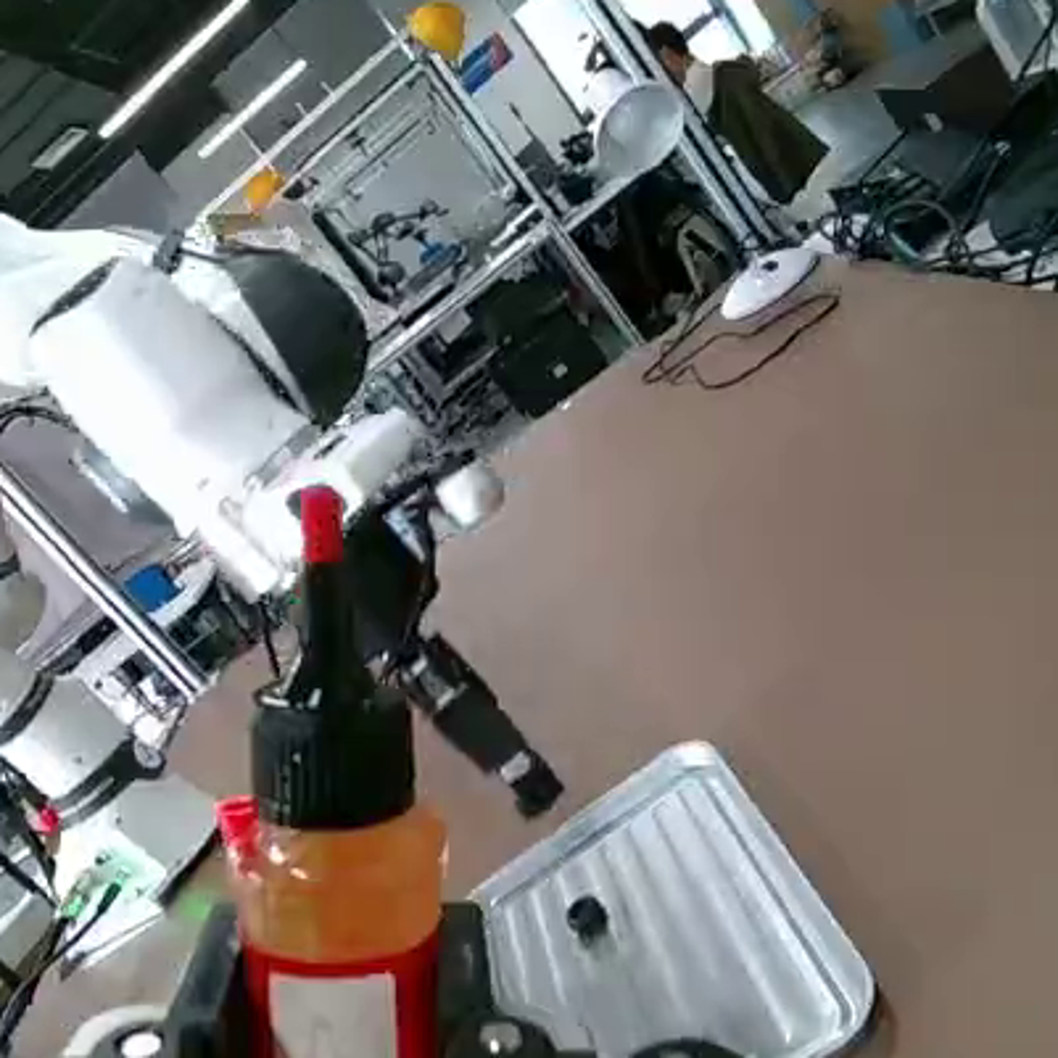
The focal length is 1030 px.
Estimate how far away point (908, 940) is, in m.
0.439
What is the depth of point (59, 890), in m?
1.099
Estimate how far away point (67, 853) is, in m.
1.083
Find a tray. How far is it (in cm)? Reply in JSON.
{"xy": [718, 945], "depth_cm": 50.0}
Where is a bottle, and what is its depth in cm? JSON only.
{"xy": [339, 858], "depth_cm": 12.5}
